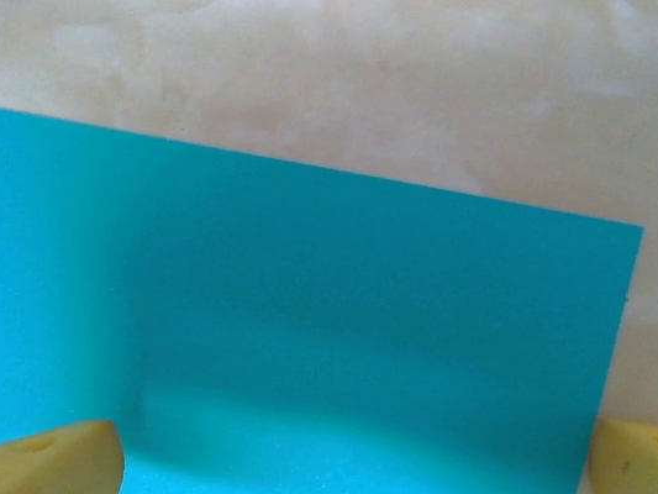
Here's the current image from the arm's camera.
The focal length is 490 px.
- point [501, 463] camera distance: 0.094 metres.
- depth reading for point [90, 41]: 0.102 metres.
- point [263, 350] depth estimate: 0.100 metres.
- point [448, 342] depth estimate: 0.094 metres.
